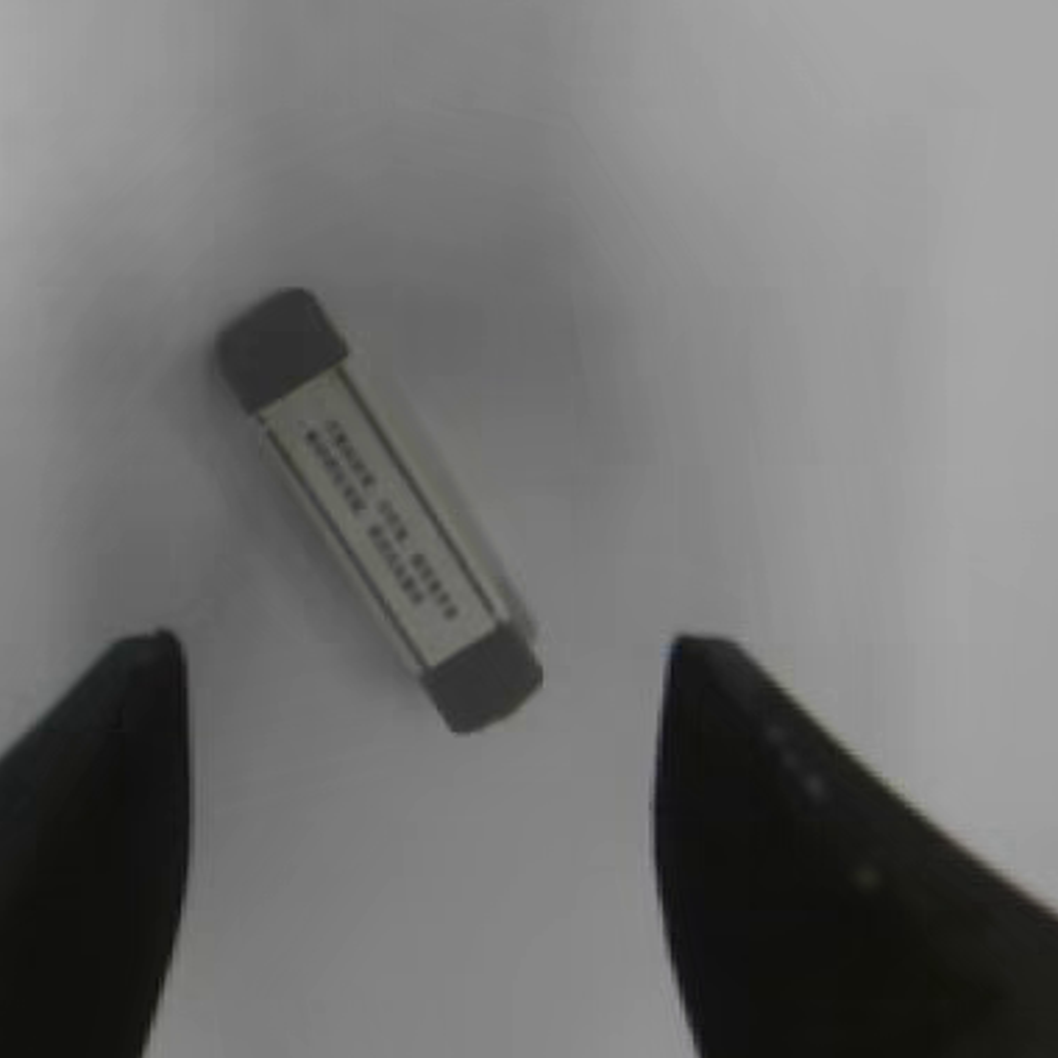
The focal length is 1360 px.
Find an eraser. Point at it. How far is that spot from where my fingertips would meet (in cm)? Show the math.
Where the fingertips would meet: pixel (425, 774), depth ≈ 12.0 cm
Eraser: pixel (346, 446), depth ≈ 18.2 cm
Ahead = object depth - fingertip depth = 18.2 - 12.0 = 6.2 cm
Right of the fingertips ≈ -0.9 cm
Down from the fingertips ≈ -2.5 cm
Straight-line distance = sqrt(ahead^2 + right^2 + down^2) = sqrt(6.2^2 + (-0.9)^2 + (-2.5)^2) = 6.7 cm
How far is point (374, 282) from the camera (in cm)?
18.6
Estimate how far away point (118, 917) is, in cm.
9.6
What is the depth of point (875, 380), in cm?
20.5
